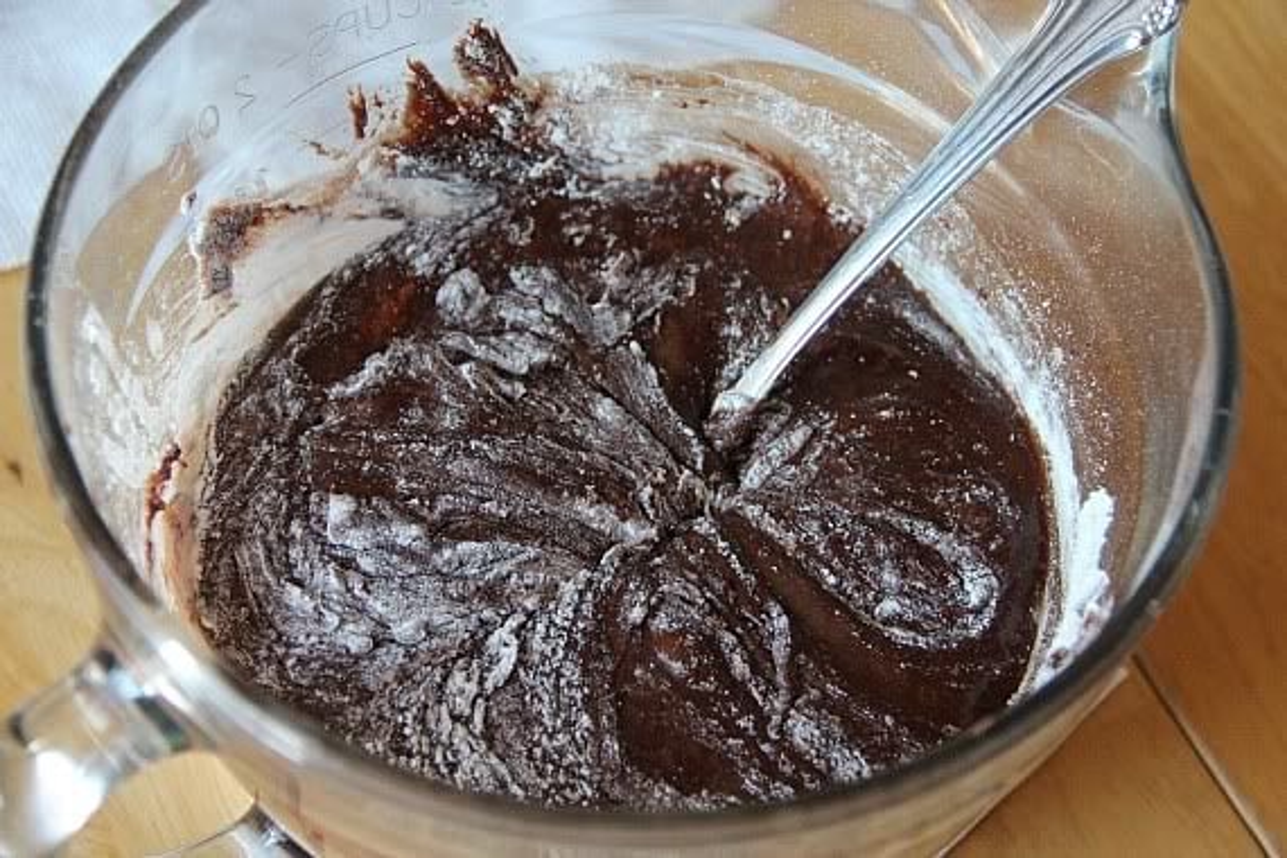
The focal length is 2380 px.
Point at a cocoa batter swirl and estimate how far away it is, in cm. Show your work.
Location: (597, 502)
Edges: (231, 394), (1037, 590)
Apparent span = √((1037 − 231)² + (590 − 394)²) = 829 px
Real span ≈ 14.0 cm
Distance from the camera = focal length × real span / apparent span = 2380 × 14.0 / 829 = 40.2 cm
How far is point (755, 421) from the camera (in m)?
0.42
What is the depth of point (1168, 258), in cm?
37.7
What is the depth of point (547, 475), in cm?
40.5
